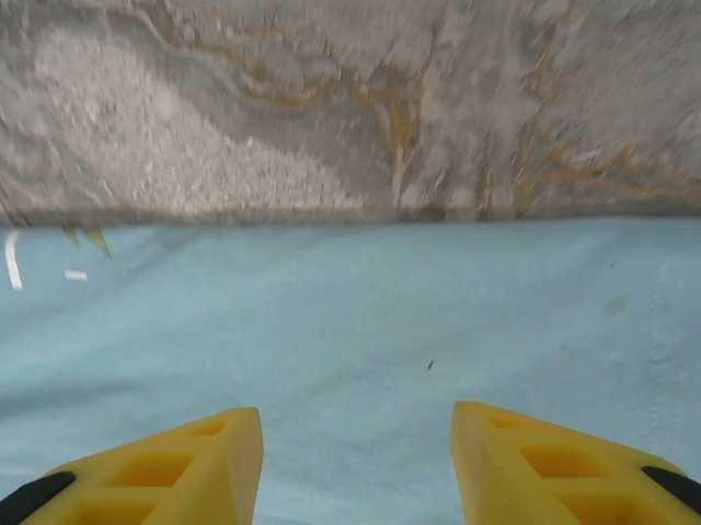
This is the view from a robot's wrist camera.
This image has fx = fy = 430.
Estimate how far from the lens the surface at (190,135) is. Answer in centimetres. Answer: 17.2
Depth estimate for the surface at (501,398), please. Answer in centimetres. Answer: 16.3
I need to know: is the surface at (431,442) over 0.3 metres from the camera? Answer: No
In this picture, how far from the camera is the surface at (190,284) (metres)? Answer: 0.183
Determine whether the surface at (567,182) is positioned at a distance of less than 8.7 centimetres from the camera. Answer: No
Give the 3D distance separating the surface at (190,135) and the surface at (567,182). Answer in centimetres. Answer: 14.4
